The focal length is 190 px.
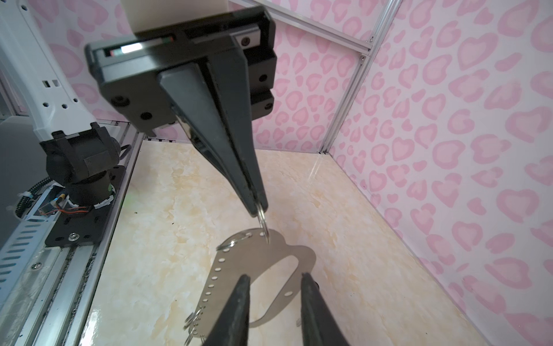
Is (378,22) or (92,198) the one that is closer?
(92,198)

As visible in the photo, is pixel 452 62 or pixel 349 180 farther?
pixel 349 180

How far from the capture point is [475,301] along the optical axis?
45.0 cm

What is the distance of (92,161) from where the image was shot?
1.023 feet

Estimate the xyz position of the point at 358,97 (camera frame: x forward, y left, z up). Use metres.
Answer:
(0.781, -0.335, 0.290)

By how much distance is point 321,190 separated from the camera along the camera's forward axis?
2.135 feet

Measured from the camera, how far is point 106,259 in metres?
0.326

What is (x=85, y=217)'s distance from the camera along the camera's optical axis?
355mm

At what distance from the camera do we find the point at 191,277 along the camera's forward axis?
341 millimetres

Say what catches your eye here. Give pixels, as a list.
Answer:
- keyring [262,220]

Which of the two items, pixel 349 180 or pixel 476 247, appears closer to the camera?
pixel 476 247

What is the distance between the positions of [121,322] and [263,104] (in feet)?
1.130

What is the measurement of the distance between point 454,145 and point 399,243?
0.284 m

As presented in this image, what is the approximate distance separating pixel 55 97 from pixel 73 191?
0.151m

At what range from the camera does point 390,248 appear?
1.759 feet

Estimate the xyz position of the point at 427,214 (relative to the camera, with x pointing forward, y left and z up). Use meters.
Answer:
(0.545, -0.430, -0.106)

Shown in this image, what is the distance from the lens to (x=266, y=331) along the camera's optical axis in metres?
0.312

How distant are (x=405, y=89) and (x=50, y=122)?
82.6cm
